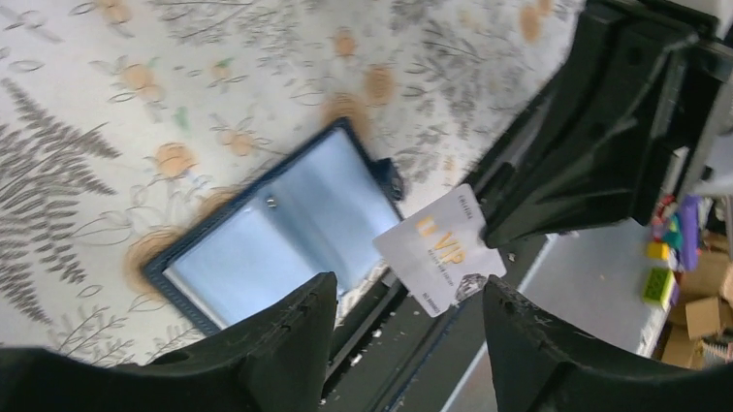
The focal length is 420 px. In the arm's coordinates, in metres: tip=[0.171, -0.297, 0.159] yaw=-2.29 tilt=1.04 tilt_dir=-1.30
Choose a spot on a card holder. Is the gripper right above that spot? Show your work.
Card holder: pixel (298, 227)
Where the gripper would land: (252, 247)
Error right in the picture ≈ 0.029 m
Error up in the picture ≈ 0.011 m
Picture right, in the arm's axes = (cos(yaw), sin(yaw)) = (cos(-2.29), sin(-2.29)) = (-0.659, -0.752)
Picture up, in the arm's axes = (-sin(yaw), cos(yaw)) = (0.752, -0.659)
Move = error right × picture right + error up × picture up = 0.029 × (-0.659, -0.752) + 0.011 × (0.752, -0.659) = (-0.011, -0.029) m
New position = tip + move = (0.171, -0.297) + (-0.011, -0.029) = (0.160, -0.326) m
Distance to move = √((-0.011)² + (-0.029)²) = 0.031 m
Lined up (within 0.02 m)? 0.031 ≥ 0.02, so no
